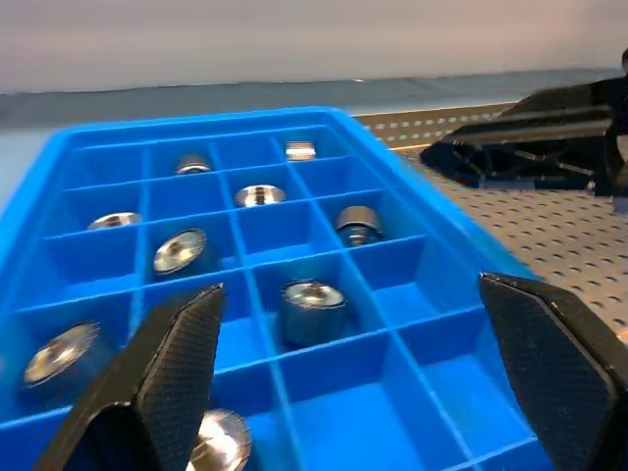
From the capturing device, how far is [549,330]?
73 millimetres

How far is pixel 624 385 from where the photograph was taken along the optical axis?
0.186 ft

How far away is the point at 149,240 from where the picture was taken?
0.21 m

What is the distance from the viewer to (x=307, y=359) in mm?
158

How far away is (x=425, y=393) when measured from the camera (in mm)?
147

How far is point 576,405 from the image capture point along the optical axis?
0.218 feet

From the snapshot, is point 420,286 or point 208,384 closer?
point 208,384

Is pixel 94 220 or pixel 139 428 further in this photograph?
pixel 94 220

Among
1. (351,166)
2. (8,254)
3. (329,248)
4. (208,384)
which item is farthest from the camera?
(351,166)

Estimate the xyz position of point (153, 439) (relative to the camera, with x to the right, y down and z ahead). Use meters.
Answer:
(-0.026, 0.032, 0.062)

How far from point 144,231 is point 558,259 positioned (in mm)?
283

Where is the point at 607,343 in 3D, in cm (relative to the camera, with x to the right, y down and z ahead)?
(5.0, 1.7, 6.4)

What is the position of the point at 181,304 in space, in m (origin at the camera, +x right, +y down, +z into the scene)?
(-0.028, 0.014, 0.082)

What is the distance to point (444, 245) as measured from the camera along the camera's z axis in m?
0.20

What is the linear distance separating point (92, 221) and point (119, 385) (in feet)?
0.73

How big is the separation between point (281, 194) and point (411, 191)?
92mm

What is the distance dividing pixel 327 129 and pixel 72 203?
0.20 metres

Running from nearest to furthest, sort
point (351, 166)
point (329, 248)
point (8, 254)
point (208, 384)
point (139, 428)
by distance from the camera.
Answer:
point (139, 428) < point (208, 384) < point (8, 254) < point (329, 248) < point (351, 166)

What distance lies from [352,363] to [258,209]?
4.37 inches

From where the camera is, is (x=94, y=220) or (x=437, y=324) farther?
(x=94, y=220)

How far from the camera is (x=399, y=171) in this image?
0.25 metres

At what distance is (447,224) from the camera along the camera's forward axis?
0.20 metres

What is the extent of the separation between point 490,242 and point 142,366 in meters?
0.16
